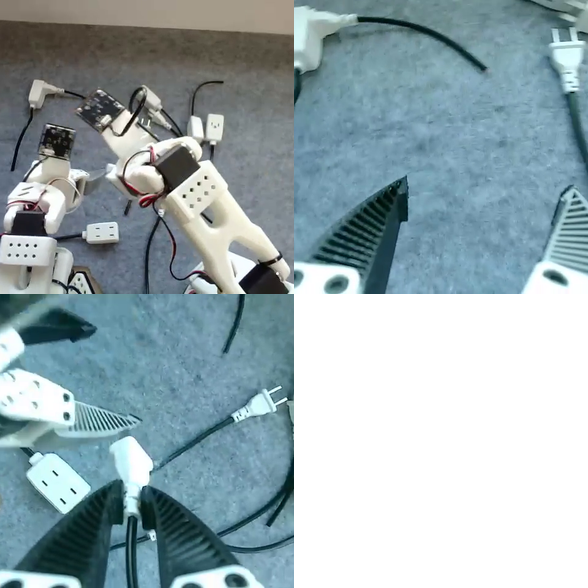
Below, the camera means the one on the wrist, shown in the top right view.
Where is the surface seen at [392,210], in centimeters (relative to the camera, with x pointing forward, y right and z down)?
(10.7, -1.9, 2.5)

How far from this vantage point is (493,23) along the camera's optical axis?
9.24 inches

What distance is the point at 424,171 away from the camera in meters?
0.197

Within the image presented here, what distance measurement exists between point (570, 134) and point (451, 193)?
91mm

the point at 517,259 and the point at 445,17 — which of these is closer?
the point at 517,259

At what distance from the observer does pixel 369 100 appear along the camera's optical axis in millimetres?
223

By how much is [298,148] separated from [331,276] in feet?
0.559

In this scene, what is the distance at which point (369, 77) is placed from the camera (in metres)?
0.231

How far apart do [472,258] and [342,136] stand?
5.14 inches

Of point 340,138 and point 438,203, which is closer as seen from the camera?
point 438,203

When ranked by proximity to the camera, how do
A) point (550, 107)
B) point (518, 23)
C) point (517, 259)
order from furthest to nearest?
1. point (518, 23)
2. point (550, 107)
3. point (517, 259)

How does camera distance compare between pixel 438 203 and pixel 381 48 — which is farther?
pixel 381 48

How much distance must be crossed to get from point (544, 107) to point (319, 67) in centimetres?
19.1

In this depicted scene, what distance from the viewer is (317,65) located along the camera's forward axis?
0.231 metres

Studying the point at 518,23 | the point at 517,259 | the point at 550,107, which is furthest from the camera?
the point at 518,23

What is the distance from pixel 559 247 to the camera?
8.7 cm

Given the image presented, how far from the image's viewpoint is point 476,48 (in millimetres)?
228

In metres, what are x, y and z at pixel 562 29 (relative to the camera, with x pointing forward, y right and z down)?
(0.225, 0.095, -0.092)

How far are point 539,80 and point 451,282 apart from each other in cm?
15.4

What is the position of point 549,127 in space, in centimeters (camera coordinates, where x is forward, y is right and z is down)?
(19.8, 7.5, -1.3)

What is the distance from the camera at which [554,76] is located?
0.211 meters

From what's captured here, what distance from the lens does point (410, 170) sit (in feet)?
0.650

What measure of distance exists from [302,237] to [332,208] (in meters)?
0.029
